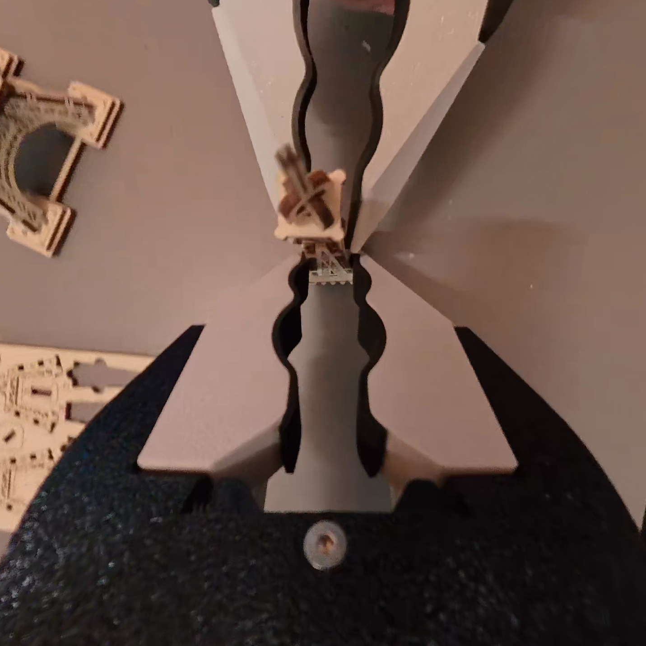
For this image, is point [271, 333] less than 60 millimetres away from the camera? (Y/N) N
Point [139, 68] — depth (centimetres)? 17.2 centimetres
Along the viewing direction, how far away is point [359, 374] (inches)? 6.8 inches
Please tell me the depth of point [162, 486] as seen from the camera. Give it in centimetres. 6.3 centimetres
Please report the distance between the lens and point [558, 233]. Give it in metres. 0.159 metres
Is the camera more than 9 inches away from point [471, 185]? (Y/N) N
